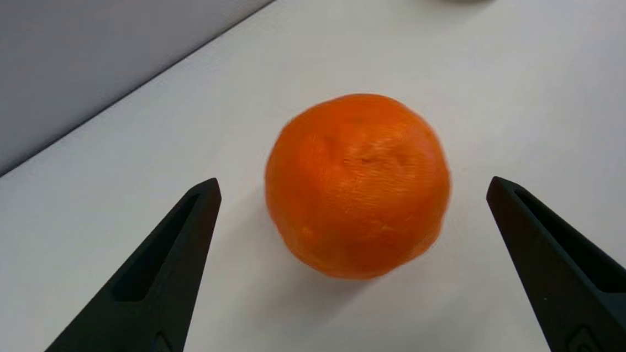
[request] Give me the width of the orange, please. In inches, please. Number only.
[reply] 2.8
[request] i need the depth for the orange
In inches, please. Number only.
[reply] 4.7
